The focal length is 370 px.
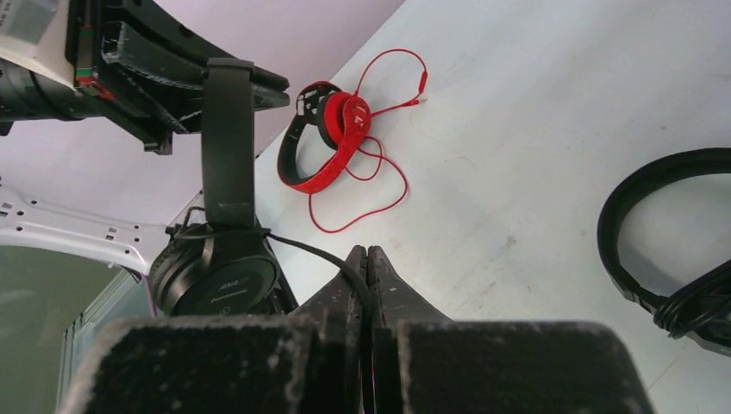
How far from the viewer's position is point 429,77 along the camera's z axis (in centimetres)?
58.8

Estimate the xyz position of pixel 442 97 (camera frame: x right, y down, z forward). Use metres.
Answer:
(0.111, -0.164, 0.554)

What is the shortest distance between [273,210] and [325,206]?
0.401 feet

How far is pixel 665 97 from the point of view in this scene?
384mm

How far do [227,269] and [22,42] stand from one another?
13.7 cm

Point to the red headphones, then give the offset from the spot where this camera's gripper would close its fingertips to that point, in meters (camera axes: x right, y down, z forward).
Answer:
(332,139), offset (-0.054, -0.120, 0.407)

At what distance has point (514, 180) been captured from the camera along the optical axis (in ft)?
1.43

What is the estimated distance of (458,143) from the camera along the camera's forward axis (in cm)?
50.3

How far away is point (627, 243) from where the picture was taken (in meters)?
0.35

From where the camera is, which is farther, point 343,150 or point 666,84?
point 343,150

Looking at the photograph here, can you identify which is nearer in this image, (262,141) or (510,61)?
(510,61)

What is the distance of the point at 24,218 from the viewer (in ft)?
1.40

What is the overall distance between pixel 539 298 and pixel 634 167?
0.539ft

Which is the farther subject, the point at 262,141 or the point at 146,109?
the point at 262,141

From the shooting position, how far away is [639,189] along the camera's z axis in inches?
13.37

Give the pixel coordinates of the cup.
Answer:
(215,276)

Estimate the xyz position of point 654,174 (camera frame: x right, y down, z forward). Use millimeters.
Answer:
(259, -30, 333)

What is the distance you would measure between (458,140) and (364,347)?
1.526 feet

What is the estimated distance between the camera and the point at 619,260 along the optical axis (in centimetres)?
34.4
